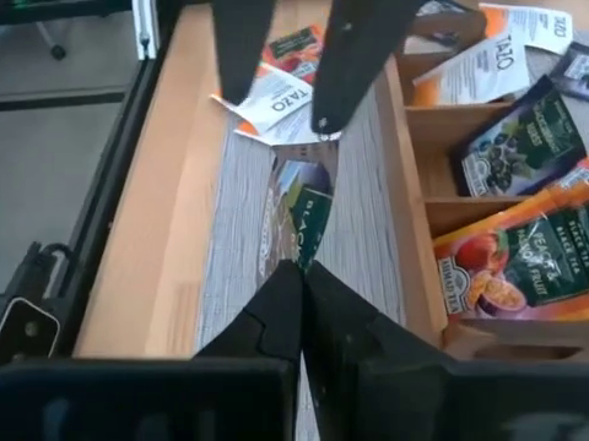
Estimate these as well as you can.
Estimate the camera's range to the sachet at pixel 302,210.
11.4 cm

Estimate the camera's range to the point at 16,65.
195.2 cm

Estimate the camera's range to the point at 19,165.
152.3 cm

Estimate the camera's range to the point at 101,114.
166.8 cm

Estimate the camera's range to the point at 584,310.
17.6 cm

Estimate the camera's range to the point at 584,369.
3.8 cm

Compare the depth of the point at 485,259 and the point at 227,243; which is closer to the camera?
the point at 485,259

